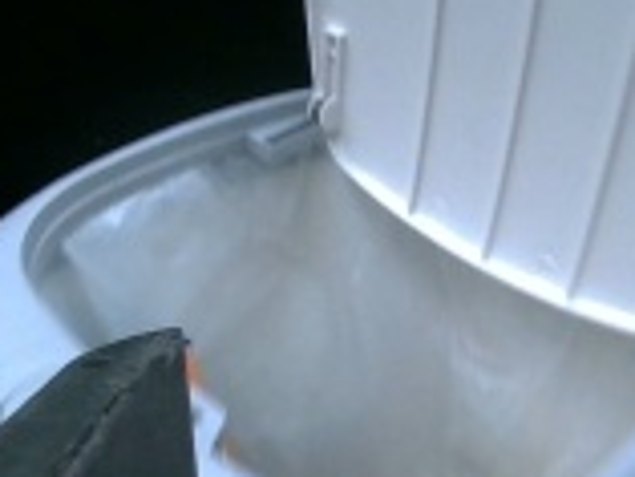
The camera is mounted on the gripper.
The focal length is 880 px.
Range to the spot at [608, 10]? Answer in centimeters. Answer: ~22.4 cm
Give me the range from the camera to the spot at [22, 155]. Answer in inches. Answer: ~61.9 in
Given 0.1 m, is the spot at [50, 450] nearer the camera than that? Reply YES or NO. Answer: YES
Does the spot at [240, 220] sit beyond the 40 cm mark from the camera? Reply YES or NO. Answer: NO
